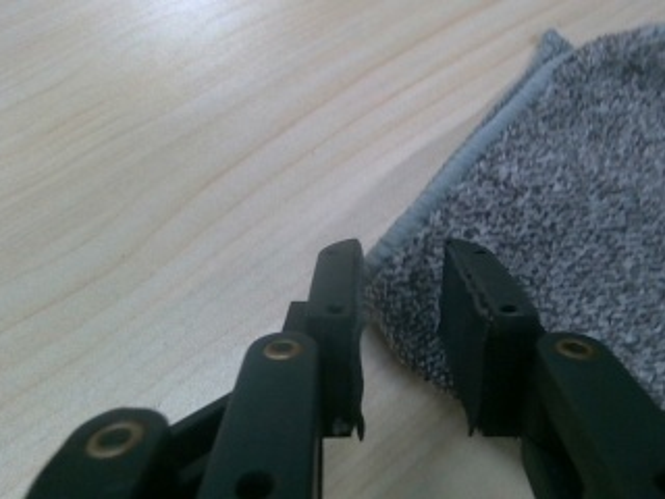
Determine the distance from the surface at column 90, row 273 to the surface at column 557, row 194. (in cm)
14.1 centimeters.
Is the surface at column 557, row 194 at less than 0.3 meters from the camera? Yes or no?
Yes.
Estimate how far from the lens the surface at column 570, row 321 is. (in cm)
11.8 centimeters.
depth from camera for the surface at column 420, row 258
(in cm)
11.8 centimeters.
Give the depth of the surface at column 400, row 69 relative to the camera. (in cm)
16.4 centimeters.
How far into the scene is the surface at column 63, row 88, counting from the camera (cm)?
15.6 centimeters.
